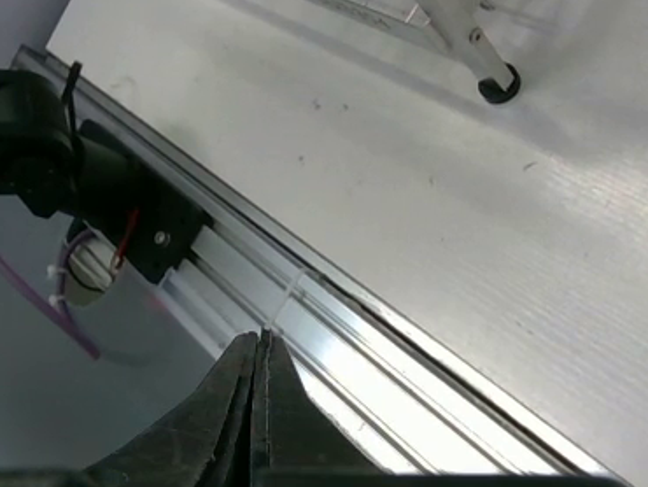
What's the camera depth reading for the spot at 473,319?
About 387 mm.

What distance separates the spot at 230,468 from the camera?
About 79 mm.

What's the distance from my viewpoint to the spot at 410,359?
About 401 mm.

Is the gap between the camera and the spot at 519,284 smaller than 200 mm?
No.

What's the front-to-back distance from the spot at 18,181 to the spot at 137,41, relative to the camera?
About 171 mm.

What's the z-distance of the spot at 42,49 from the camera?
About 776 mm.

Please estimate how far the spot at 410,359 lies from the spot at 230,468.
About 330 mm.

